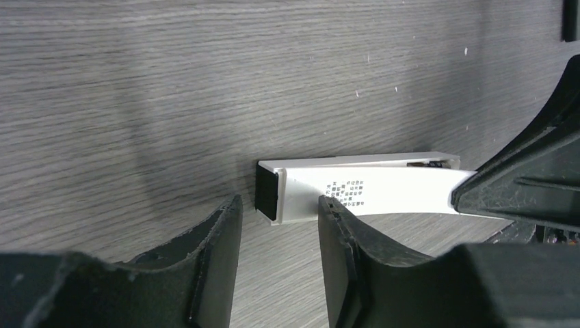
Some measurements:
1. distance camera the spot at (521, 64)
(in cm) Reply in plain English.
In camera coordinates, the spot at (521, 64) has a depth of 27.3 centimeters.
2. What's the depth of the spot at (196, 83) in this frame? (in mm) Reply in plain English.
The spot at (196, 83) sits 135 millimeters from the camera.
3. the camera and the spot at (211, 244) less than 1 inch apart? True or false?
False
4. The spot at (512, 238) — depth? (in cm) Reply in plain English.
The distance between the lens and the spot at (512, 238) is 33.6 centimeters.
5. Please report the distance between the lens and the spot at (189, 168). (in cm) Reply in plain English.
The depth of the spot at (189, 168) is 14.1 centimeters.
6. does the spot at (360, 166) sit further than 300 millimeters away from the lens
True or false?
False
